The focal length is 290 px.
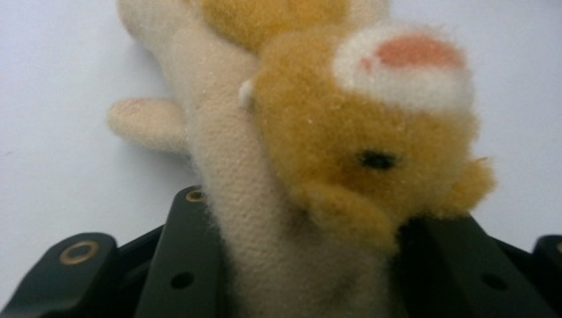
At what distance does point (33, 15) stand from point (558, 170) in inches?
9.58

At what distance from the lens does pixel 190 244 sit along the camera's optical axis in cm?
6.3

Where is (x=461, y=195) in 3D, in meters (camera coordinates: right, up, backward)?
(0.043, -0.009, -0.069)

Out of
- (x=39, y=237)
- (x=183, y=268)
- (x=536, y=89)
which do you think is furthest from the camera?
(x=536, y=89)

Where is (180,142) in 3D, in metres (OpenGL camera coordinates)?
(-0.030, 0.005, -0.087)

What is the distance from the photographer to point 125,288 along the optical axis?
0.064 meters

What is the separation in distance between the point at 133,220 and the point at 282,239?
0.246ft

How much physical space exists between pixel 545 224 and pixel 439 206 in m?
0.082

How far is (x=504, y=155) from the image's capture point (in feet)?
0.396

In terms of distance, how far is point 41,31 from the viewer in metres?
0.132

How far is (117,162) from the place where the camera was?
0.117 meters

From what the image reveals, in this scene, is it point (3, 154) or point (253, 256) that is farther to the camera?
point (3, 154)

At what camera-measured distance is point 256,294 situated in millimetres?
63

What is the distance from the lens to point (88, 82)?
4.94 inches

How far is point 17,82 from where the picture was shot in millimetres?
125

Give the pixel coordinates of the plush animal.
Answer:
(317, 159)

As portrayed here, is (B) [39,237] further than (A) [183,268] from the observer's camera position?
Yes
